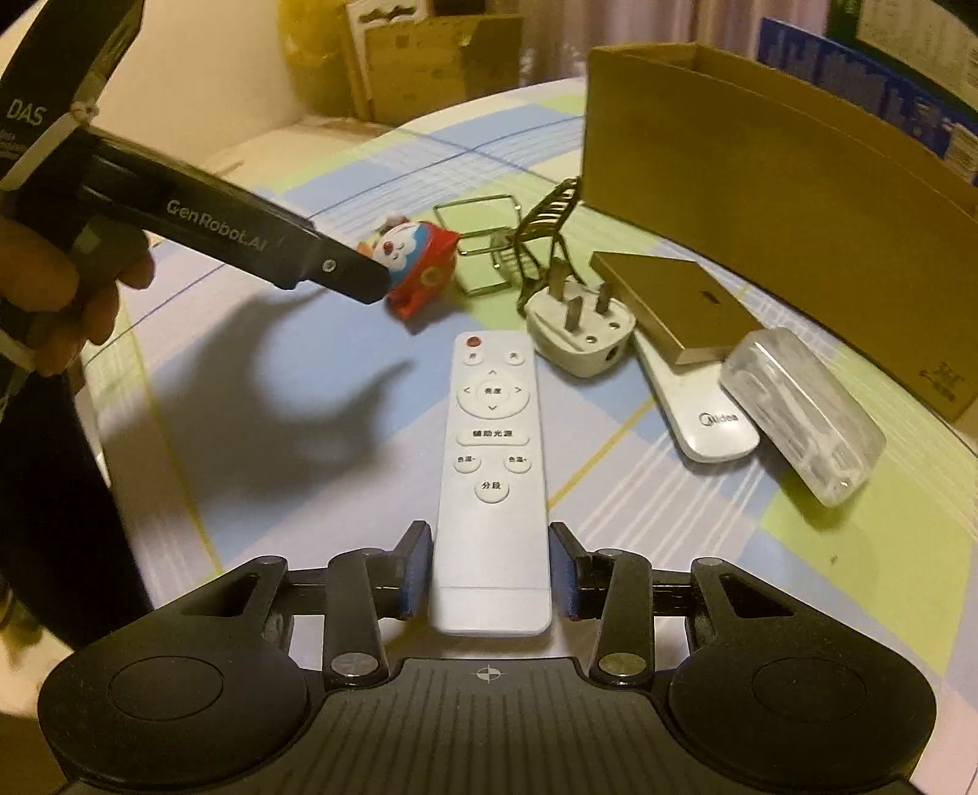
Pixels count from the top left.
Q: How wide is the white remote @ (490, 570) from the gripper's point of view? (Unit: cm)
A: 3.4 cm
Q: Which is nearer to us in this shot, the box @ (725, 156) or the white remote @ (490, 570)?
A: The white remote
